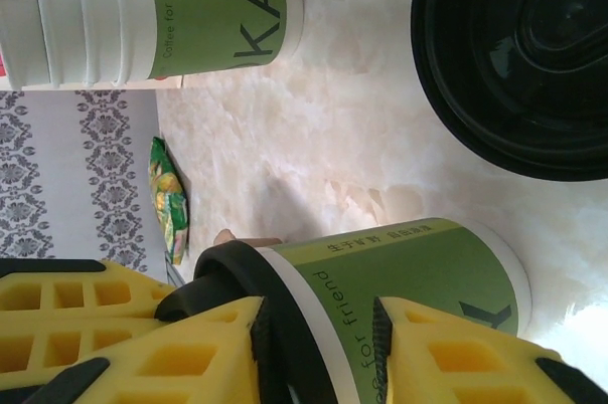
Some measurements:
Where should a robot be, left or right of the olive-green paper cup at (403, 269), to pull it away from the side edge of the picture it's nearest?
left
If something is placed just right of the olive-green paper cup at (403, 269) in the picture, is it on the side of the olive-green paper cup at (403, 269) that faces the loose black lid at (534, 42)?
yes
